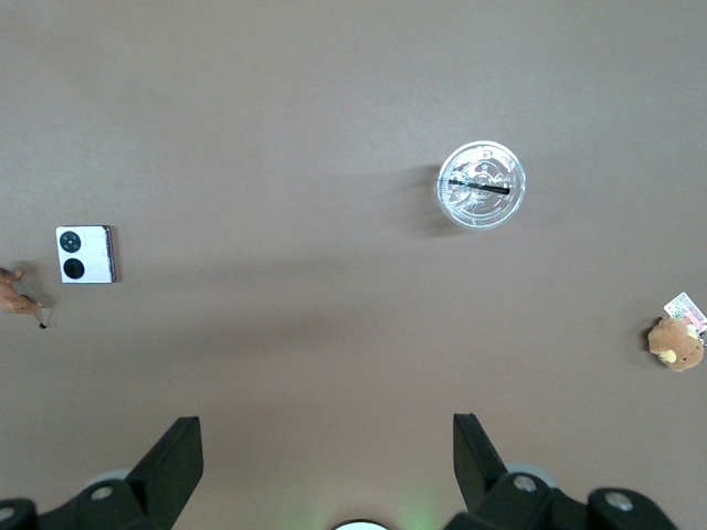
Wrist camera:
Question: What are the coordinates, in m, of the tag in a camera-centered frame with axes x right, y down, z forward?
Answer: (0.484, 0.062, 0.631)

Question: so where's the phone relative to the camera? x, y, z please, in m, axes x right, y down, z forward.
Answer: (-0.398, -0.028, 0.620)

